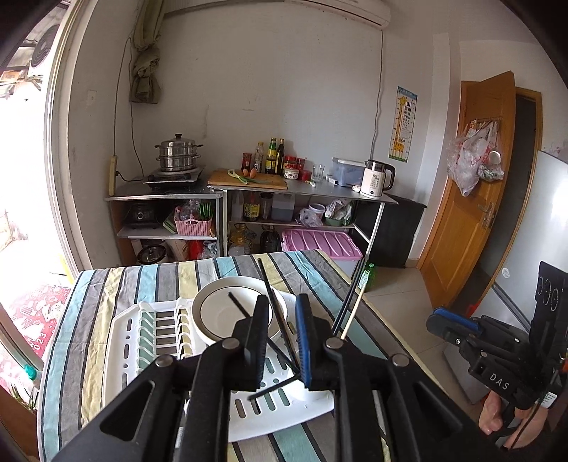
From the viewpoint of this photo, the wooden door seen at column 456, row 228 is 136.2 centimetres away.
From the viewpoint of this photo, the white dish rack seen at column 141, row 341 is 30.8 centimetres away.
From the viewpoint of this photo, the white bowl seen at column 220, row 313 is 34.9 centimetres away.
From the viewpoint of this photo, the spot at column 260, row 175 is 138.7 centimetres away.
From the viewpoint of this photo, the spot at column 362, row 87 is 130.3 centimetres away.
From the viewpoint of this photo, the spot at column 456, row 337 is 13.0 centimetres away.
